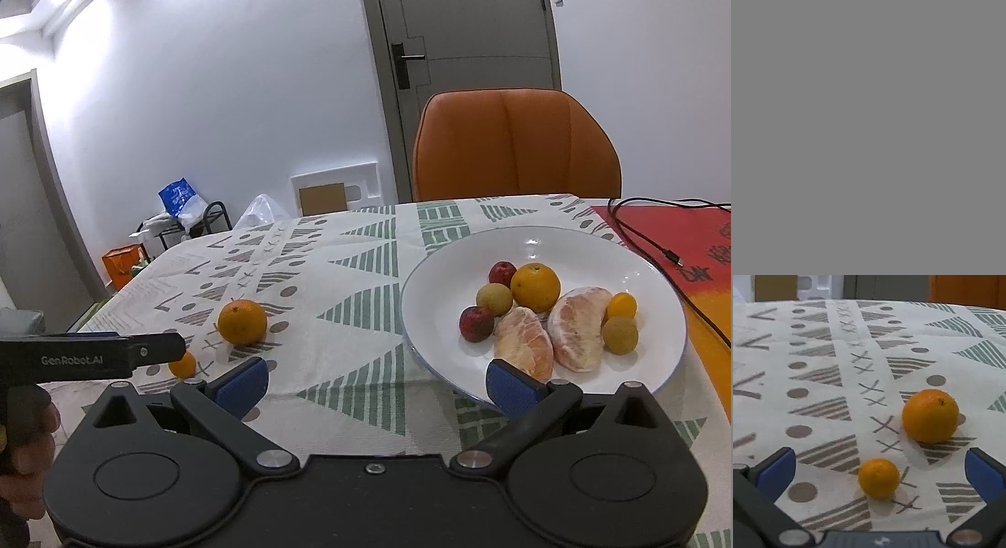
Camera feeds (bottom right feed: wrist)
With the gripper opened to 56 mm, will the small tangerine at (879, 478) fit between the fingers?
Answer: yes
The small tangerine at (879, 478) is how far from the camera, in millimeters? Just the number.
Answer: 164
